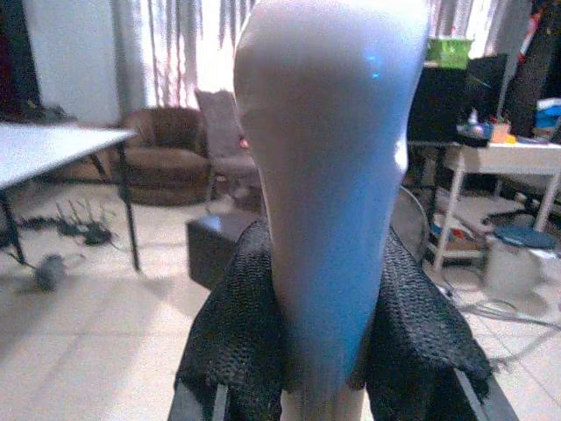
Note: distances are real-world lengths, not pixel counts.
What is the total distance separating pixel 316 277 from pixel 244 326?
0.57 inches

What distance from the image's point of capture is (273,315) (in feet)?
0.201

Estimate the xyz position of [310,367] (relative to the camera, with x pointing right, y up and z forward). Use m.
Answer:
(0.005, -0.029, 0.066)

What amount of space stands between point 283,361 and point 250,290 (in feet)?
0.050

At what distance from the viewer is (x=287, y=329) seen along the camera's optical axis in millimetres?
63

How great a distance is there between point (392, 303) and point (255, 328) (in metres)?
0.026

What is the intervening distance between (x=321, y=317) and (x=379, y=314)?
14mm

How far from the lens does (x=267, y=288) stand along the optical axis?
6.4 centimetres

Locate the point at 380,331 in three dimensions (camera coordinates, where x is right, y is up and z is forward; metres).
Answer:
(0.018, -0.022, 0.066)

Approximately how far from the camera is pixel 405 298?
6.6 centimetres

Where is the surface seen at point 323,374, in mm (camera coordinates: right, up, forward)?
(8, -31, 67)

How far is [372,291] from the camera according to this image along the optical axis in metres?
0.061

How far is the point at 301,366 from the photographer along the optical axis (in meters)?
0.067

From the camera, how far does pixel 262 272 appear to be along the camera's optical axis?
0.217 feet

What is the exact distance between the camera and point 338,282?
0.186 ft

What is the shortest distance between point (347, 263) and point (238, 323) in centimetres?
2.1

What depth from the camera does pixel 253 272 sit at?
6.7 centimetres
